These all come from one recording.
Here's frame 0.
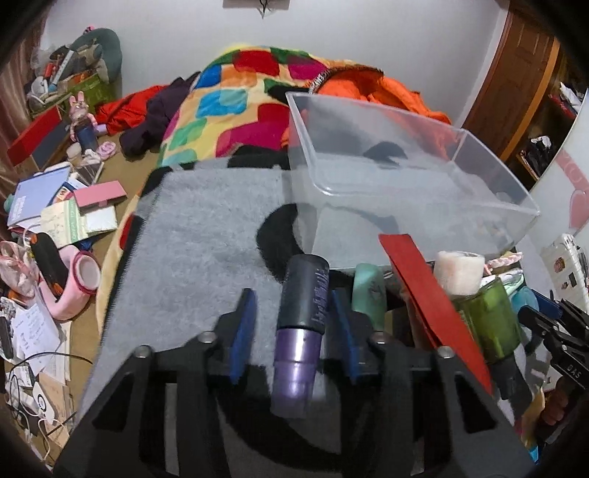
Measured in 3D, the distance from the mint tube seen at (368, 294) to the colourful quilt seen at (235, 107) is 53.0 cm.
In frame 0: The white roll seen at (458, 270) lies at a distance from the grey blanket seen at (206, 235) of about 17.4 cm.
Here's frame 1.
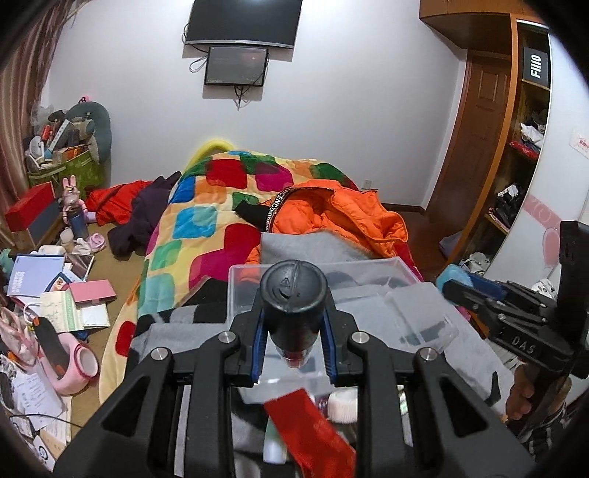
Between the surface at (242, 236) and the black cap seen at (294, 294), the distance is 51.3 cm.
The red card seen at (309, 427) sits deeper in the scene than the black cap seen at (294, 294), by 5.9 cm.
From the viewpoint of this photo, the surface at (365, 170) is 194.9 cm away.
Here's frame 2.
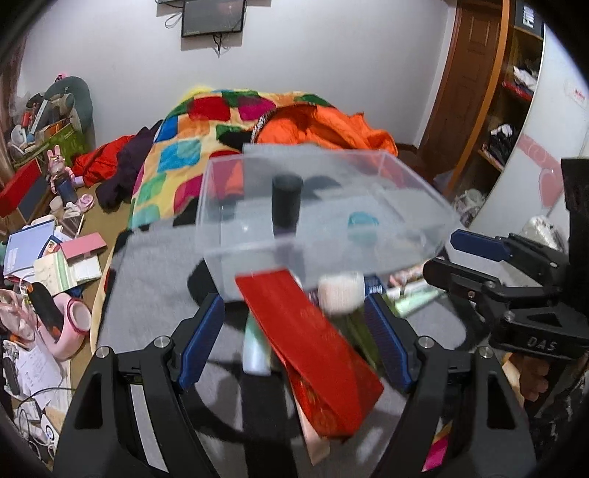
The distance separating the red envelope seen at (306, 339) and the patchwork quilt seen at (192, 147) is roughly 62.5 cm.
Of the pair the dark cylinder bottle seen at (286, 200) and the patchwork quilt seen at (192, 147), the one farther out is the patchwork quilt.
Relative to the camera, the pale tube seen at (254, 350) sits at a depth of 15.2 cm.
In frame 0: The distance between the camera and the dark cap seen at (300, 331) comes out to 10.3 cm.
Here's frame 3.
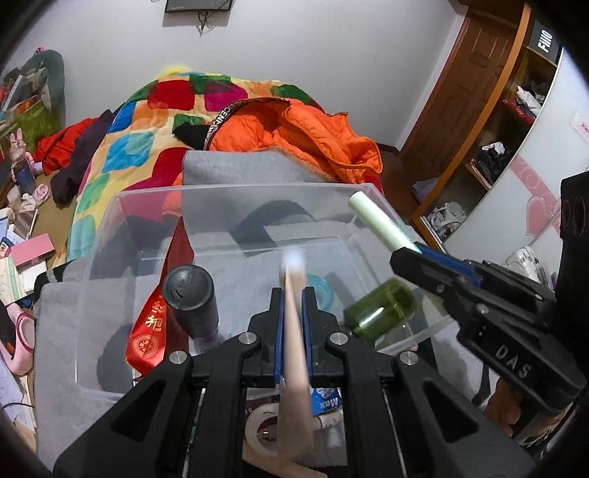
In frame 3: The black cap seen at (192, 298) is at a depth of 9.2 cm.
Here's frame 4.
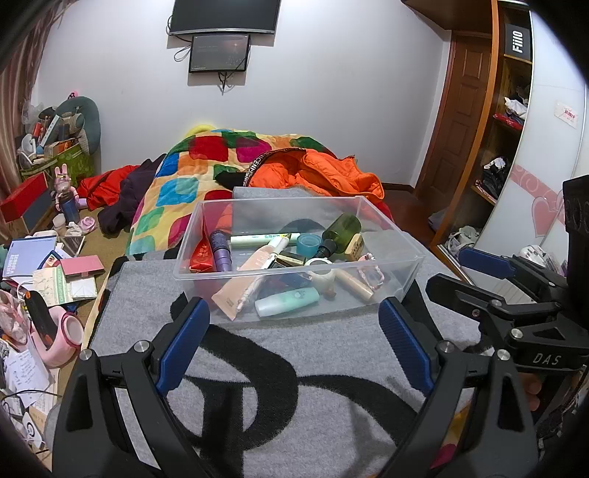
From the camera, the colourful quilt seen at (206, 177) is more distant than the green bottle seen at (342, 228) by 35.2 cm.
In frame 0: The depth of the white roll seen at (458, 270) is 11.4 cm.
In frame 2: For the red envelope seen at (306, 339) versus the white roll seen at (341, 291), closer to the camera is the red envelope.
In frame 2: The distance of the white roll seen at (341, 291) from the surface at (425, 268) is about 6.5 cm.
